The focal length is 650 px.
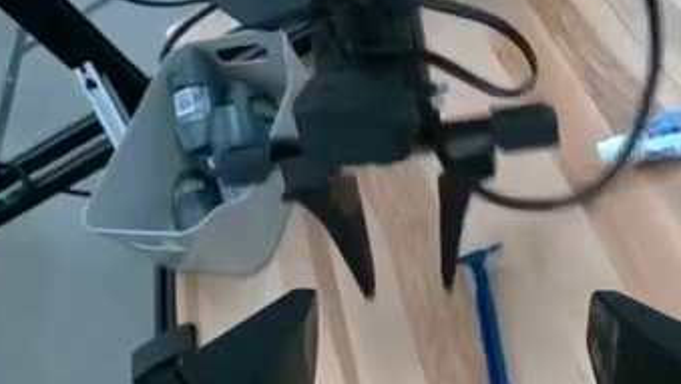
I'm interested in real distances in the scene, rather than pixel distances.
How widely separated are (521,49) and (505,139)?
8.28 inches

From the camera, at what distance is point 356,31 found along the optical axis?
0.318 meters

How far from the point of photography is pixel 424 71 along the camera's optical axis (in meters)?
0.324

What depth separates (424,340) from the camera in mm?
421

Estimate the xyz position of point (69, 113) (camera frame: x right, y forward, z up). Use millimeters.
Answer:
(-1133, 2841, 328)

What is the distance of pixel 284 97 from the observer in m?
0.577

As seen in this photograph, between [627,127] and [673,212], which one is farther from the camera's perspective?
[627,127]

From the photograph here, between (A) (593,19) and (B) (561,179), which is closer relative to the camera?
(B) (561,179)

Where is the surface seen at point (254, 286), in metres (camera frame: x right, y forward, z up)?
(-0.067, 0.520, -0.075)

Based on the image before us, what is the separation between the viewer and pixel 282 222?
533mm

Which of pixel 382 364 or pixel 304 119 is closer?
pixel 304 119

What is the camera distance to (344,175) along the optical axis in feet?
1.200

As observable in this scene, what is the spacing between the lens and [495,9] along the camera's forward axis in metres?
0.560

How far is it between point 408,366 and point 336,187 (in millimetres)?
139

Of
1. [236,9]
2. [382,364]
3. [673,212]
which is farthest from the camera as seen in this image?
[382,364]

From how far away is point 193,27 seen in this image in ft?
2.547

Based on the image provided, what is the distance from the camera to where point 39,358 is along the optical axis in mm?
1996

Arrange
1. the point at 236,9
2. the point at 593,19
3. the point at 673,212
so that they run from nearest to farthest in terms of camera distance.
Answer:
the point at 236,9, the point at 673,212, the point at 593,19

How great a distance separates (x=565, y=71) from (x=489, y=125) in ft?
0.652

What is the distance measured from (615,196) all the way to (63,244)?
2169 millimetres

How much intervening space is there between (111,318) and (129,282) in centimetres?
11.6

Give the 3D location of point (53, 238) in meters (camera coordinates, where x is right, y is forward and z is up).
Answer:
(-0.981, 2.317, -0.160)

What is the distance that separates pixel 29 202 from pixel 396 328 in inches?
19.60
